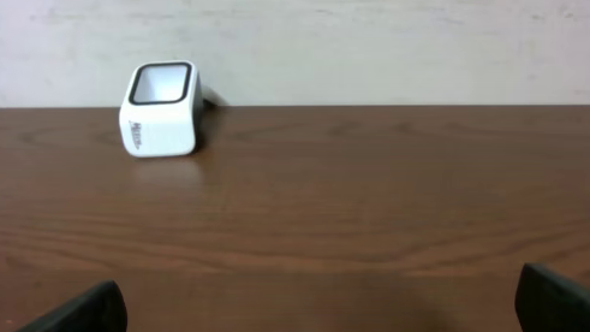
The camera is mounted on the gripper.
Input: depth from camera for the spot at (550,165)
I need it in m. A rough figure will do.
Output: 0.44 meters or so.
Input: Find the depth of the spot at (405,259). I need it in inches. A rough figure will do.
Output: Looks like 13 inches.
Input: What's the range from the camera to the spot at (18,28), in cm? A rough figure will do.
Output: Roughly 60 centimeters from the viewpoint.
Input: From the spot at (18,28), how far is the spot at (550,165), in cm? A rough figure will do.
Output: ~76 centimeters
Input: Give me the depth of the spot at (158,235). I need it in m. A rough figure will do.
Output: It's roughly 0.37 meters from the lens.
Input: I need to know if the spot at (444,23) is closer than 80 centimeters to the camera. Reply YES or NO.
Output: YES
